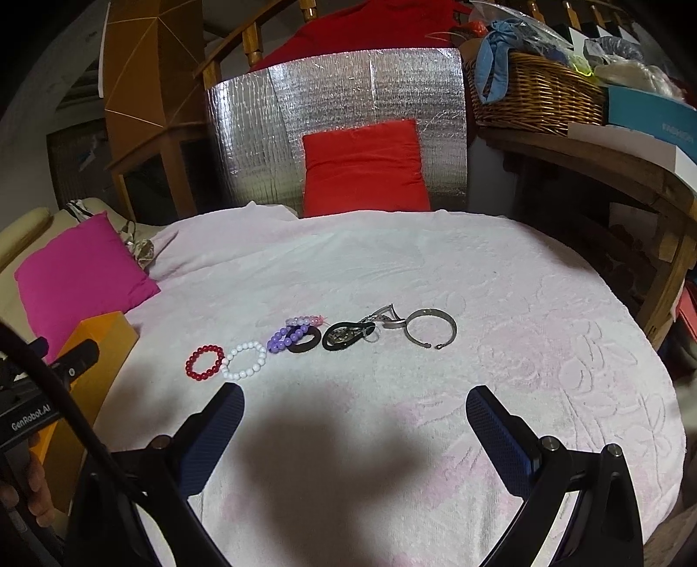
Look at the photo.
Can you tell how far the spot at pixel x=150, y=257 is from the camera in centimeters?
59.1
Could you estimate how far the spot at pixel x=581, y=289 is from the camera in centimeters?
34.5
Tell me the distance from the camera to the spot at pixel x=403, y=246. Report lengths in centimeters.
51.2
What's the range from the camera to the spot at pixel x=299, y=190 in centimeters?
101.1
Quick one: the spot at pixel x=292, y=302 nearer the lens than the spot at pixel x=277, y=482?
no
